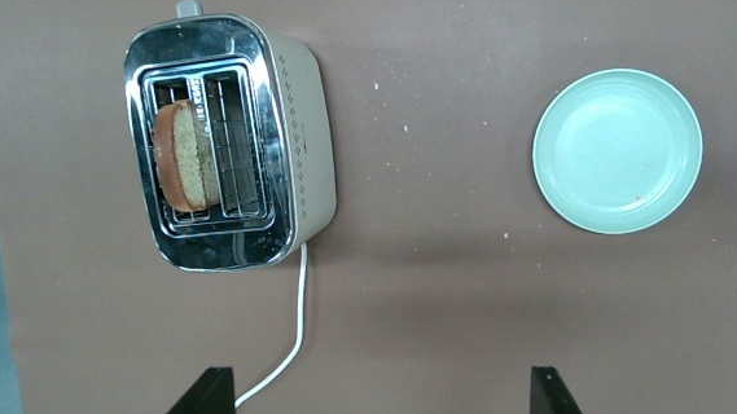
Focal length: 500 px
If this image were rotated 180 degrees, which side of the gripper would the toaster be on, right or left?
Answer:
right
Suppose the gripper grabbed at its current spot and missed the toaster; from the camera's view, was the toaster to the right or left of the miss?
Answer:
left
